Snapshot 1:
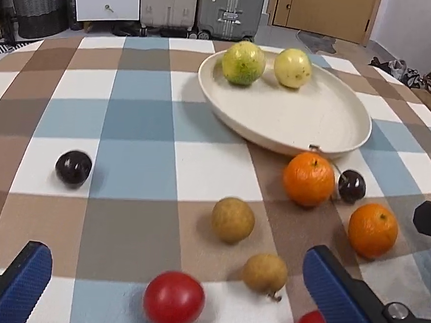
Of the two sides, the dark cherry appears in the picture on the left.
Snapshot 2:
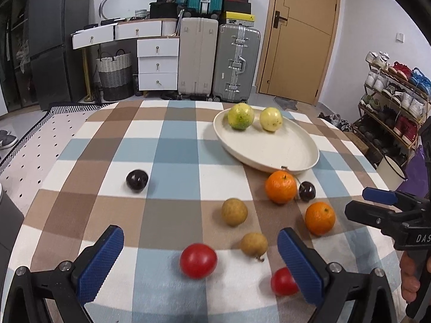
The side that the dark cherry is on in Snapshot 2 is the left.
